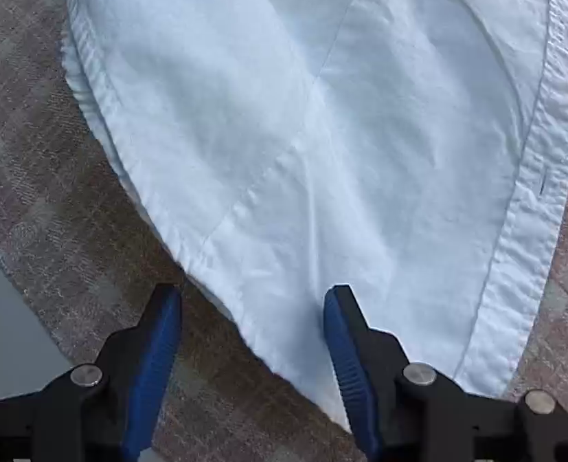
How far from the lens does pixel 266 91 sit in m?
0.127

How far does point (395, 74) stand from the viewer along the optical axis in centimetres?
13.9

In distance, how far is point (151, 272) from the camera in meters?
0.156

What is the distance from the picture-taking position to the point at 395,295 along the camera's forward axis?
0.426 ft

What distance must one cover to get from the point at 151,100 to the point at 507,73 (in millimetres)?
125

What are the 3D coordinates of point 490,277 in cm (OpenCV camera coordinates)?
(6.8, 1.7, 12.8)

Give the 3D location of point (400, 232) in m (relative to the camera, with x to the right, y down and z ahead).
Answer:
(0.037, 0.001, 0.133)

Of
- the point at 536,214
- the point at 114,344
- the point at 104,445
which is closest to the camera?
the point at 104,445

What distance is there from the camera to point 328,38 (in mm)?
145

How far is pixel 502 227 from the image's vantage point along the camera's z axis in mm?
131

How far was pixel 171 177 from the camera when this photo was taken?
0.120 meters

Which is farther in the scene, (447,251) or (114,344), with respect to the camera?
(447,251)

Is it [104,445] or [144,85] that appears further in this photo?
[144,85]

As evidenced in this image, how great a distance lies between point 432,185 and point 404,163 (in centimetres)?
1.2

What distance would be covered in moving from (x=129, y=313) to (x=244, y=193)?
2.83 inches

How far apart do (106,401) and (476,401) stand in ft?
0.239

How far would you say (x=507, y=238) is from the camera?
13.0 cm
